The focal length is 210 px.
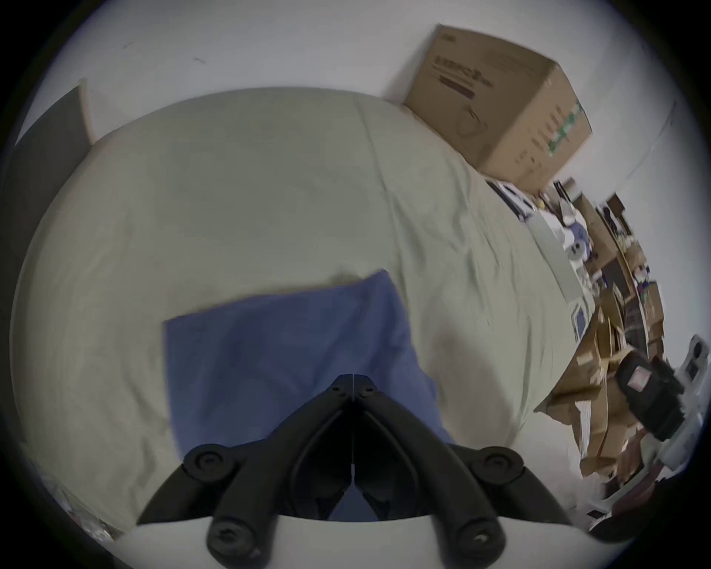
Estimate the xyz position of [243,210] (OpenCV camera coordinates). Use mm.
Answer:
(-138, -91, 223)

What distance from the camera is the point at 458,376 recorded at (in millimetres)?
206

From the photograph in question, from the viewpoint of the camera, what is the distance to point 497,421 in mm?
191

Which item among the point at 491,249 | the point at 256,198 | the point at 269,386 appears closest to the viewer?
the point at 269,386

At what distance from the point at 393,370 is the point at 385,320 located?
1.93 inches

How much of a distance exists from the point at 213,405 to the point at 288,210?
0.224m

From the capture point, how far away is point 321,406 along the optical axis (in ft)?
0.252

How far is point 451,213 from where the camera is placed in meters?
0.340

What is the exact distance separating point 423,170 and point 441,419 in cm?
44.2

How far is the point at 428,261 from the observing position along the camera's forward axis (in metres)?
0.265

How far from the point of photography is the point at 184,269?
172 millimetres

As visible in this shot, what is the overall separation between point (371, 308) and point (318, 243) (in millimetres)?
93

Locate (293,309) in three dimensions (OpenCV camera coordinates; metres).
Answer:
(-0.056, 0.021, 0.183)

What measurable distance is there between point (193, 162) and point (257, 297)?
0.285 meters

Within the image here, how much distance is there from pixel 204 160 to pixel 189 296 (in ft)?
0.821

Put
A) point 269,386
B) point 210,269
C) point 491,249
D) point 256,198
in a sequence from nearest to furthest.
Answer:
point 269,386, point 210,269, point 256,198, point 491,249

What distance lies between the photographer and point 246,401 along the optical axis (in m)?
0.139

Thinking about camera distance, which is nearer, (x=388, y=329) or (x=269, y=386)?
(x=269, y=386)

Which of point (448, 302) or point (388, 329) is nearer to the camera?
point (388, 329)

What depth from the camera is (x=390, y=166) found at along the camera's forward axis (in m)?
0.353

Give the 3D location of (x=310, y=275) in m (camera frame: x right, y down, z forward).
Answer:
(-0.046, -0.010, 0.209)

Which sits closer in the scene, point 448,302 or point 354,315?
point 354,315

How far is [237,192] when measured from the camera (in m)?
0.233
